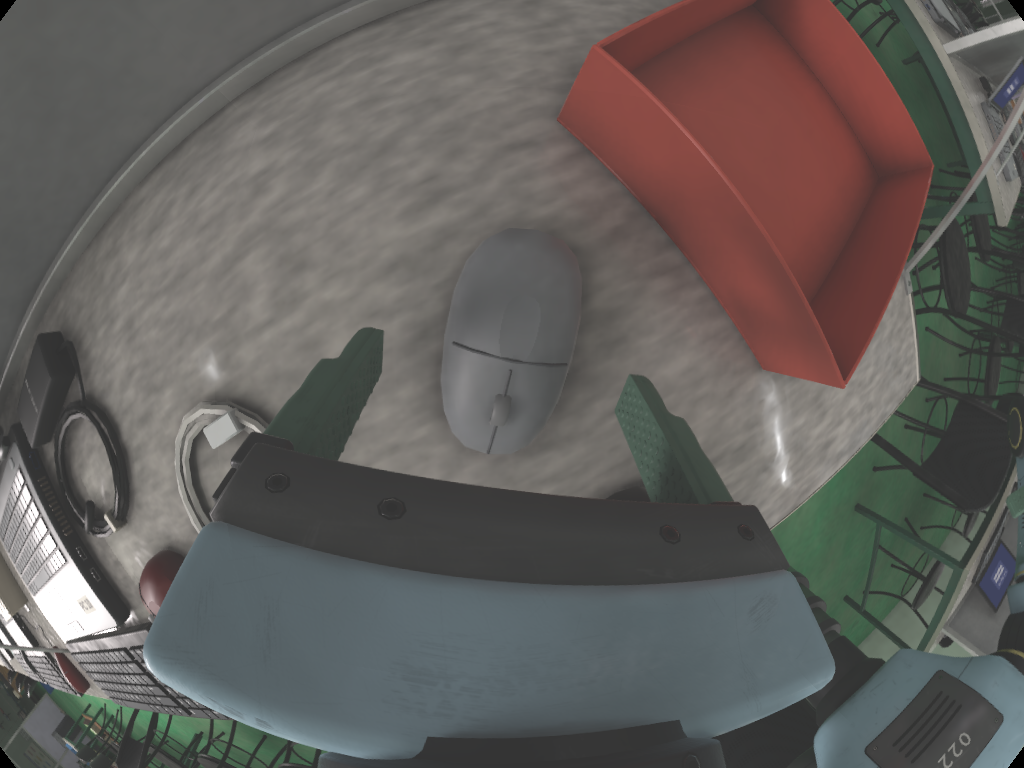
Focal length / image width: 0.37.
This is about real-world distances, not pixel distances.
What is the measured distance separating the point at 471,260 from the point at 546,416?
0.081m

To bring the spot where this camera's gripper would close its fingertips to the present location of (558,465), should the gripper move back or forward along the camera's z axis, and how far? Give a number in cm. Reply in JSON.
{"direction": "forward", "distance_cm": 5.3}

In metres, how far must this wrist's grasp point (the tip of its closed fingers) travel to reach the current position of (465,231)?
0.079

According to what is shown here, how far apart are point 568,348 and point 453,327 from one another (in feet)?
0.171

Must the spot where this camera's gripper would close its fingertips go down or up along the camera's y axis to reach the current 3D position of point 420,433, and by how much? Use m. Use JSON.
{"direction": "down", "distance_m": 0.031}

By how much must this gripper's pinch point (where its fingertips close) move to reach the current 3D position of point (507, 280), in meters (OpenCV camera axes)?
(0.000, -0.037, -0.003)

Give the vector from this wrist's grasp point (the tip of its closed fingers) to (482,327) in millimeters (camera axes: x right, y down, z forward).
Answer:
(-10, -19, 3)

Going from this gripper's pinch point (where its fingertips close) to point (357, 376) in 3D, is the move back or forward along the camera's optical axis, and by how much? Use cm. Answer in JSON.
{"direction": "back", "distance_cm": 3.9}

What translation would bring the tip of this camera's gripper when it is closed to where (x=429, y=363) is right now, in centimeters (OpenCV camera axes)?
(-4.0, -0.6, 3.6)

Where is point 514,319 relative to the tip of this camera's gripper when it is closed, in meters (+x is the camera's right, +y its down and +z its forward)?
(0.003, -0.022, 0.000)

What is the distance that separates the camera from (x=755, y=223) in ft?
0.405

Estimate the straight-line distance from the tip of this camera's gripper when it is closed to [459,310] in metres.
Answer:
0.035

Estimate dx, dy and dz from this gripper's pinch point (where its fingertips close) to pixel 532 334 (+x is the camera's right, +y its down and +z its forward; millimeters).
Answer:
(11, -16, 2)

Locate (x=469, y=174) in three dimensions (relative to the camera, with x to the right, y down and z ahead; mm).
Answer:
(-22, -108, 173)

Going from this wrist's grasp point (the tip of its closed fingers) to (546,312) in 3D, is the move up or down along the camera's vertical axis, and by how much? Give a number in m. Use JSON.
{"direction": "up", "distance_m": 0.025}

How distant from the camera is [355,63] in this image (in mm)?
151

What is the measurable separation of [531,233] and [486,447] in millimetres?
103

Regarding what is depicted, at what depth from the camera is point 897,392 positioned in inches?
9.39

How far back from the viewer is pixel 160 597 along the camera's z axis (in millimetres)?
157

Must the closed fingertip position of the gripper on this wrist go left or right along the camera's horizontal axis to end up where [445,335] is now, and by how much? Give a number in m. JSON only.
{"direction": "left", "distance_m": 0.028}
